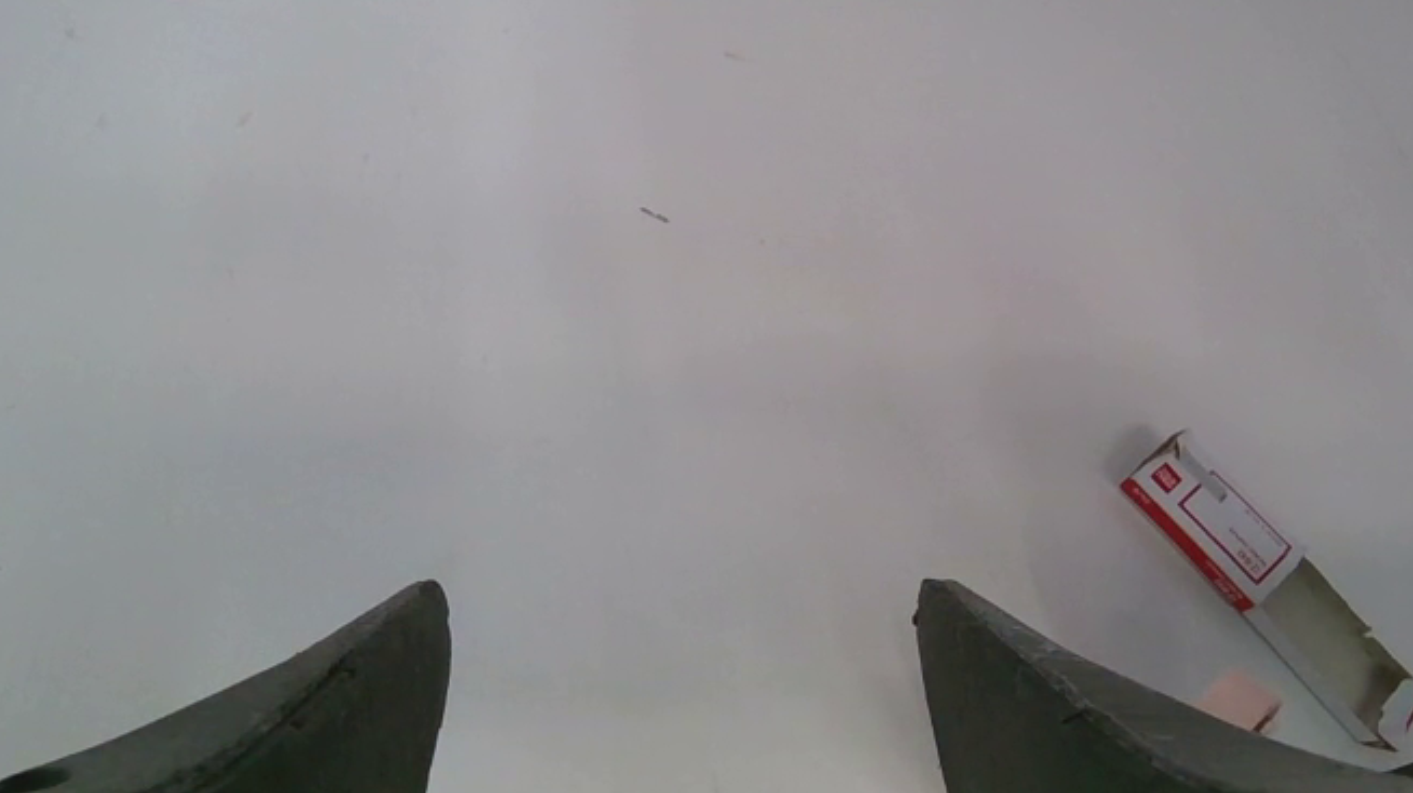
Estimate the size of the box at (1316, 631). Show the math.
Actual size ≈ 14.0 cm
Opposite edges: (1152, 454), (1407, 729)
Size in pixels = √((1407 − 1152)² + (729 − 454)²) = 375 px
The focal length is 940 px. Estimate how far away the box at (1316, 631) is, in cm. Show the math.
Distance = focal length × actual size ÷ size in pixels = 940 × 14.0 ÷ 375 = 35.1 cm
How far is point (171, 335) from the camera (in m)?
0.303
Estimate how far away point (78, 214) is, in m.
0.314
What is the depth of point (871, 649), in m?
0.318
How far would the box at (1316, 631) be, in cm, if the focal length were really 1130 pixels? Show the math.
Distance = focal length × actual size ÷ size in pixels = 1130 × 14.0 ÷ 375 = 42.2 cm
